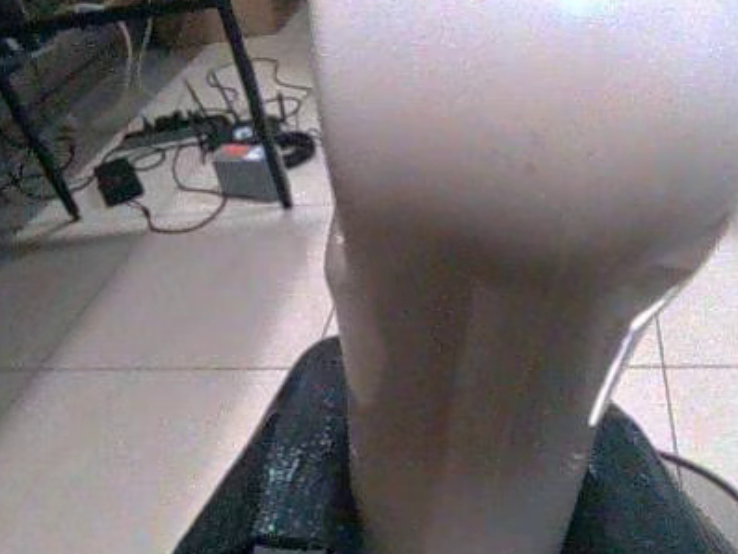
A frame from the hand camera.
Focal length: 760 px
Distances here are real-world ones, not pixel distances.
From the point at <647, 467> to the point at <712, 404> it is 37 inches.
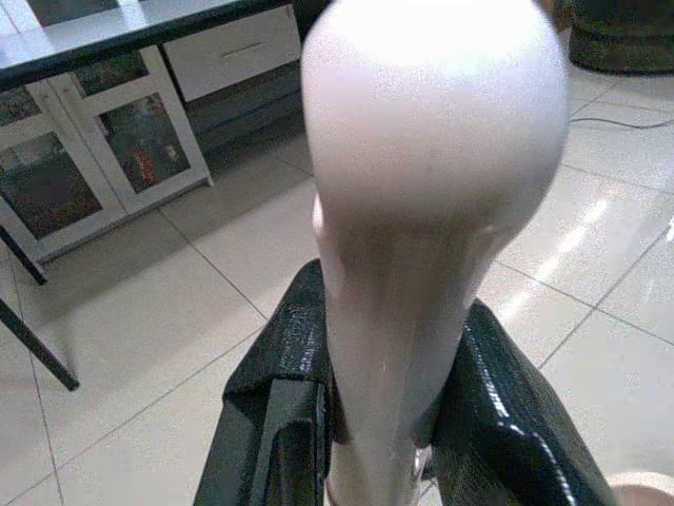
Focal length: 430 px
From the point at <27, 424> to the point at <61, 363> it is 6 inches.
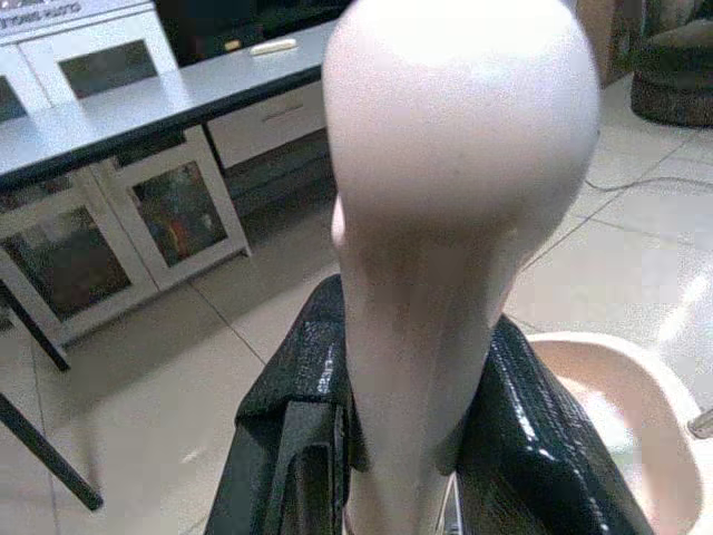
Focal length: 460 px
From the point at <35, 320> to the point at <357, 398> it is 54 inches.
